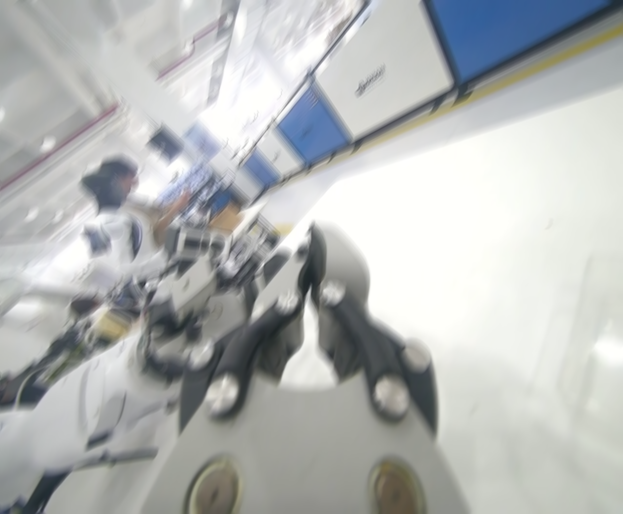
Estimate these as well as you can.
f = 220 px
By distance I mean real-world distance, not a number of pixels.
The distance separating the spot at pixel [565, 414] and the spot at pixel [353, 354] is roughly 0.16m.
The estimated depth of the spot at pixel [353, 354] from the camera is 0.08m.
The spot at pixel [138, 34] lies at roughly 3.39m from the camera.
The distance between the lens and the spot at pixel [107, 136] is 4.07m.
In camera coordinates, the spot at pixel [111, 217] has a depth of 1.16m.
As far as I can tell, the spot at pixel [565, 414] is 0.13m from the camera.
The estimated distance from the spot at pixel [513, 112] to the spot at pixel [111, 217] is 2.48m.
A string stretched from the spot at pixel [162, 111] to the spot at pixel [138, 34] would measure 1.36m.
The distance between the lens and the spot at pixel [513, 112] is 1.40m.
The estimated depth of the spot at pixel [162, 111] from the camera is 3.30m.
